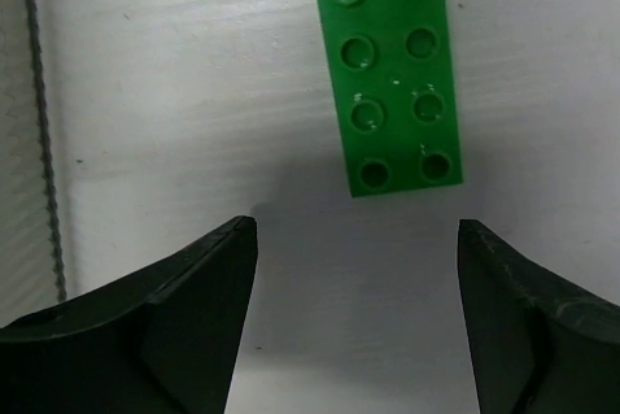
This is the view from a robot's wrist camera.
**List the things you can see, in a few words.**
Green toy brick, two black gripper fingers, pale surface, dark-edged strip at left

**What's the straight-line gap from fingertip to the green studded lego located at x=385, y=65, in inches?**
The gap between the jaw tips and the green studded lego located at x=385, y=65 is about 1.9in.

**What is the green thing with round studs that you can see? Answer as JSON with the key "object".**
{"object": "toy building brick"}

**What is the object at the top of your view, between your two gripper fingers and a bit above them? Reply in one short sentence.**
It is a toy building brick.

